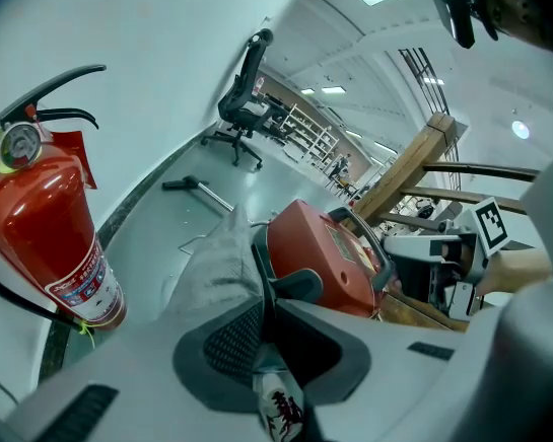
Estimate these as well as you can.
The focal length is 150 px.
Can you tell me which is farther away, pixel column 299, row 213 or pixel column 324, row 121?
Pixel column 324, row 121
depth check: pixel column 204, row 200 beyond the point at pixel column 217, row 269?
Yep
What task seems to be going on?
Handling a red device with a gripper
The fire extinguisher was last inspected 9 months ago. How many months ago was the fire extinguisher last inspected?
The fire extinguisher was last inspected 9 months ago.
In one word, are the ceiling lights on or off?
On
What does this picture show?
A tilted wide-angle view from a gripper in a workshop-like room, with a red fire extinguisher, a red case-like device with a dark handle, a wheeled chair and a wooden frame.
